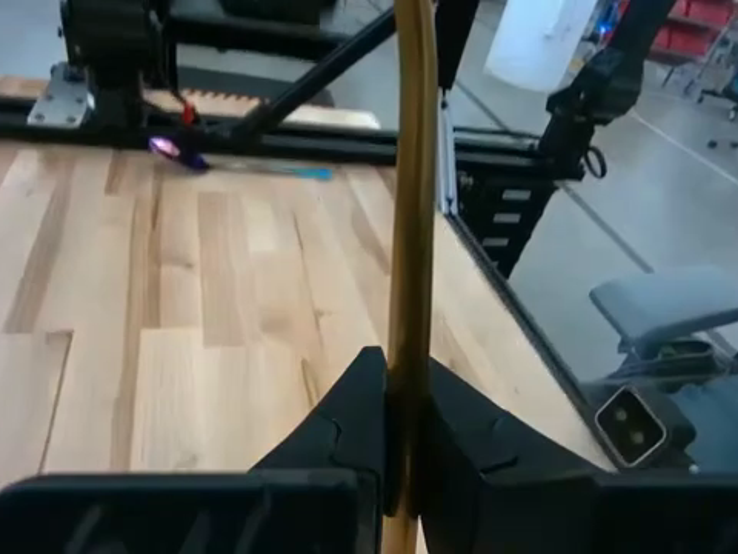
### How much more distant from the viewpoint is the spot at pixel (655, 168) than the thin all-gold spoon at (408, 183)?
3370 millimetres

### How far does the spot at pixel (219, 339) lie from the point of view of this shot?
362 millimetres

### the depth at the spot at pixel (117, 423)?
291 millimetres

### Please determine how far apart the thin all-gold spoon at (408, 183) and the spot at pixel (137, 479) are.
62 millimetres

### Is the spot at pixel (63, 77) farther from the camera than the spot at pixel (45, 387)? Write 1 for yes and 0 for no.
1

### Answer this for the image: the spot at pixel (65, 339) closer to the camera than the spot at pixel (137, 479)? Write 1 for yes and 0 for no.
0

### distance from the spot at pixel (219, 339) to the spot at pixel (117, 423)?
92 millimetres

